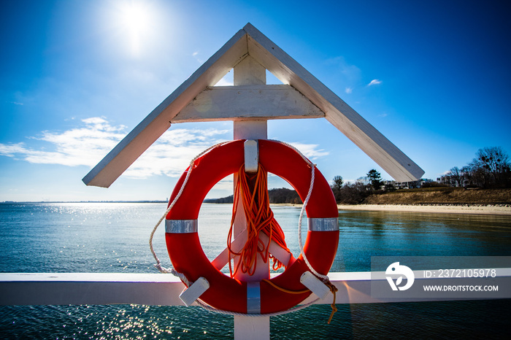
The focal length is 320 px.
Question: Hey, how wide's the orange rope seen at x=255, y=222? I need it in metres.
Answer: Something like 0.20 m.

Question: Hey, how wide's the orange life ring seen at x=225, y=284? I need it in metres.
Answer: Something like 0.75 m.

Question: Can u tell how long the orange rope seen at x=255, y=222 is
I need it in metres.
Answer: My estimate is 0.48 m.

